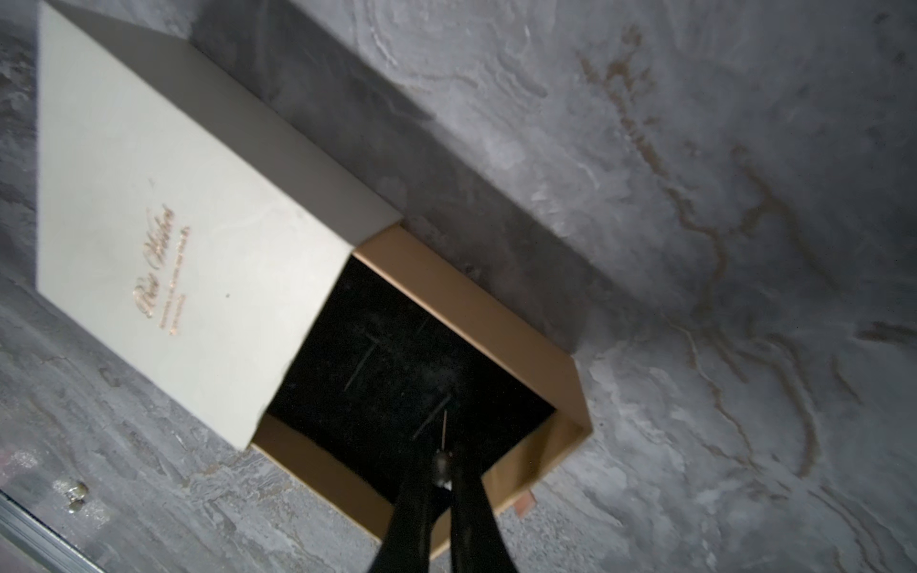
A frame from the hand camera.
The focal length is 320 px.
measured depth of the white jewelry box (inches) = 3.3
